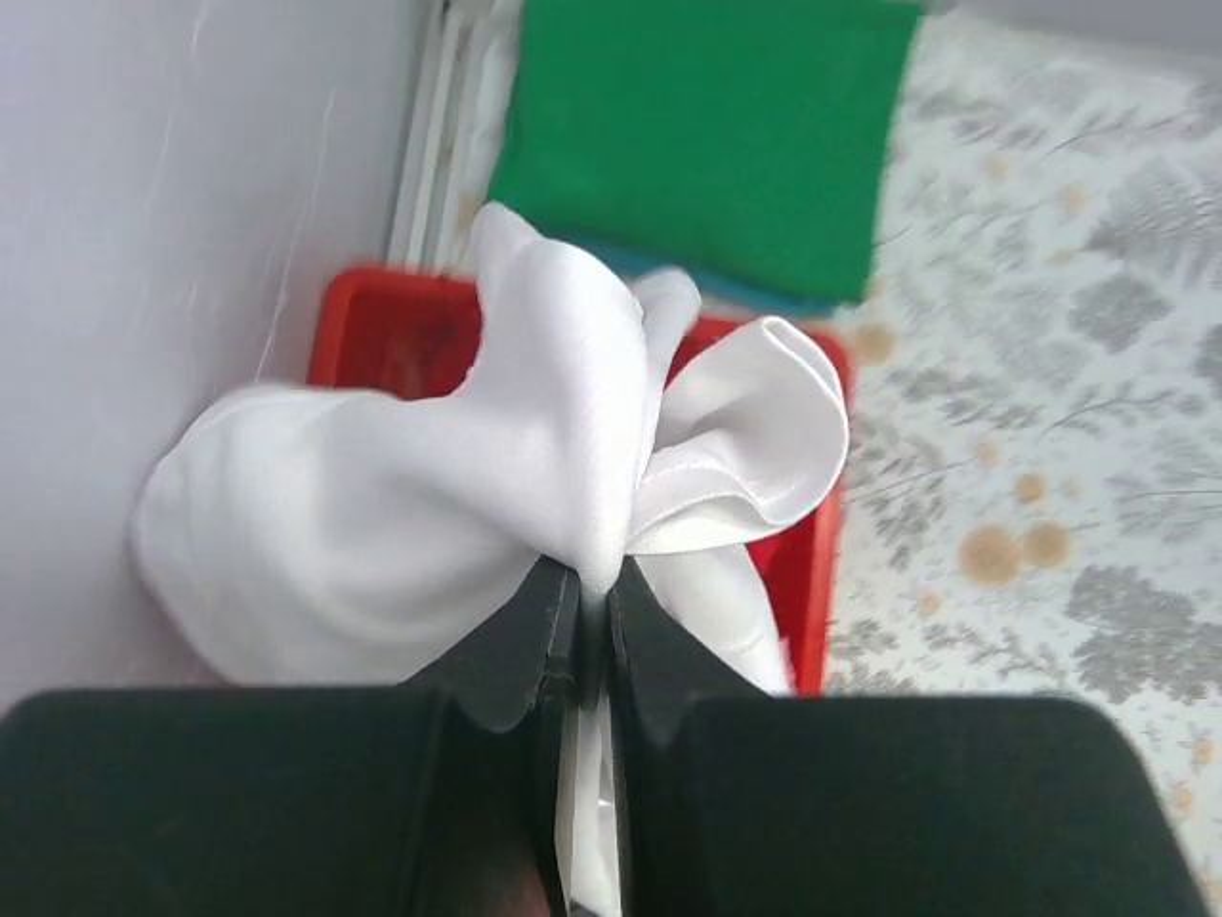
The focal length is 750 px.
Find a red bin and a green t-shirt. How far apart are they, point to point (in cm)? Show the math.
Red bin: pixel (373, 325), depth ≈ 42.6 cm
Green t-shirt: pixel (707, 134), depth ≈ 46.4 cm
Difference across the image ≈ 23.3 cm
Depth difference = 46.4 - 42.6 = 3.8 cm
Distance = √(difference across the image² + depth difference²) = √(23.3² + 3.8²) = 23.6 cm
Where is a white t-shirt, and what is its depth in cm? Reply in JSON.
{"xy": [384, 497], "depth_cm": 16.3}
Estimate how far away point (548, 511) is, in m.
0.129
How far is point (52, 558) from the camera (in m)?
0.209
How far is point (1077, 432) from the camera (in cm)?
50.4
